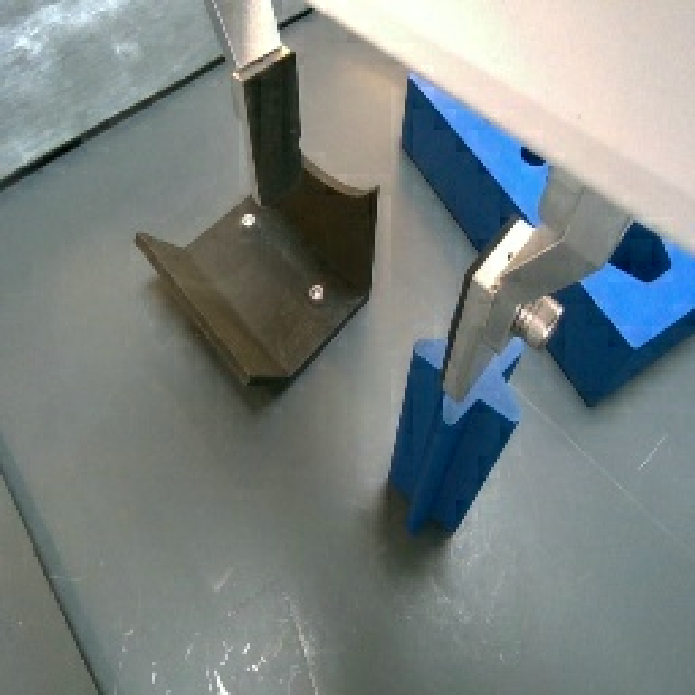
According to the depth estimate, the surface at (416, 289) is 31 cm from the camera.
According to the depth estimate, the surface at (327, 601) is 22 cm from the camera.
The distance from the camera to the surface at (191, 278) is 28 cm.
